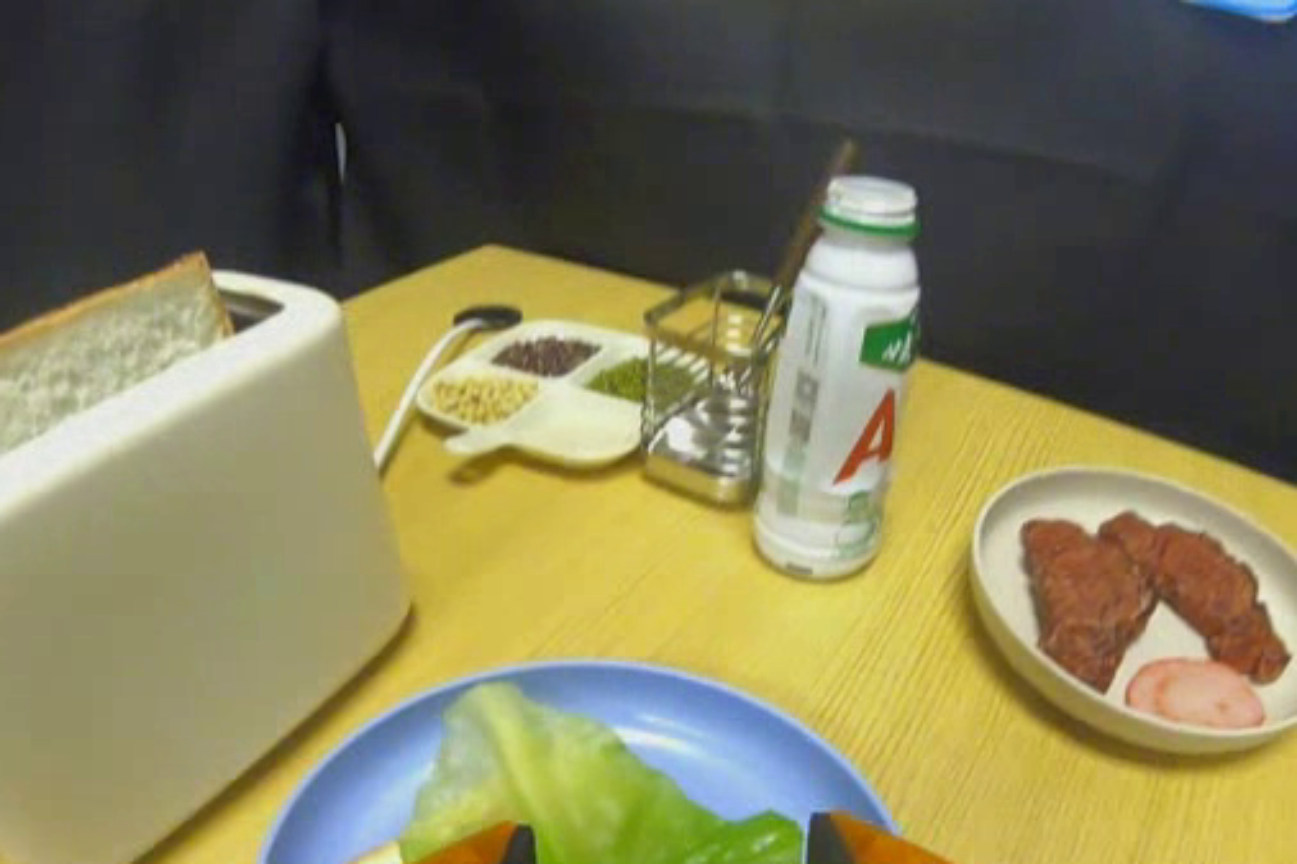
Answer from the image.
Q1. Interpolating halfway from the white toaster toward the white bottle near (844,352), is the new point to the left or right of where you started? Format: JSON
A1. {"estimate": "right"}

Q2. To slide the white bottle near (844,352) horizontally in the image until it touches the white toaster, which way does the white bottle near (844,352) move, left or right? Format: JSON
A2. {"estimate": "left"}

Q3. If a torch held at the camera lights two identical objects, which ends up lit more strongly, the white bottle near (844,352) or the white toaster? Format: JSON
A3. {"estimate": "the white toaster"}

